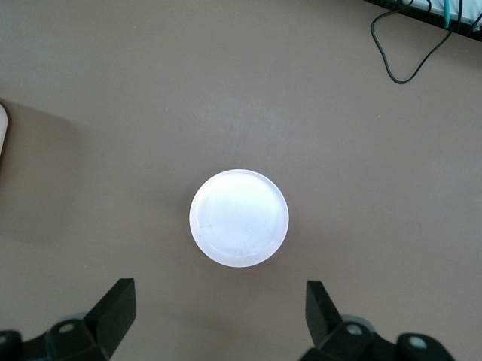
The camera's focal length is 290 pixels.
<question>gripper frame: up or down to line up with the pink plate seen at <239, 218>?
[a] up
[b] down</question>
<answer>b</answer>
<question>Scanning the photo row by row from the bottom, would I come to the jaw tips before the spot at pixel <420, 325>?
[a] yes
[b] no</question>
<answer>b</answer>
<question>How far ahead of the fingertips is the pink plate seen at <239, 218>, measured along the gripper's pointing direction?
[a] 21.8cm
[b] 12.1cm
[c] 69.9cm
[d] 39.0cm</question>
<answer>d</answer>
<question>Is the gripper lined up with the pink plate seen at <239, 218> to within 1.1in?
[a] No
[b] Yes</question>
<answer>a</answer>
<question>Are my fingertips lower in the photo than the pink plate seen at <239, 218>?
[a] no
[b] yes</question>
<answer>b</answer>
